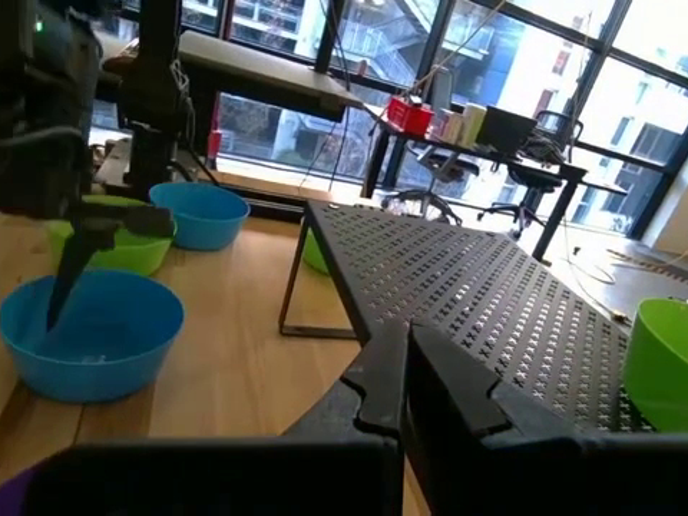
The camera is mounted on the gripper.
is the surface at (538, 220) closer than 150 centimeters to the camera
No.
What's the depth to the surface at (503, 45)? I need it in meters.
3.428 meters.
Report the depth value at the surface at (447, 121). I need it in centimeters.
255.5 centimeters.
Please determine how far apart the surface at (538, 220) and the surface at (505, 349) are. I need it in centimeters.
363.5 centimeters.
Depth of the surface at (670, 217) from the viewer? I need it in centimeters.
425.3 centimeters.
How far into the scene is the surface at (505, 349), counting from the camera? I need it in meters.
0.268 meters.
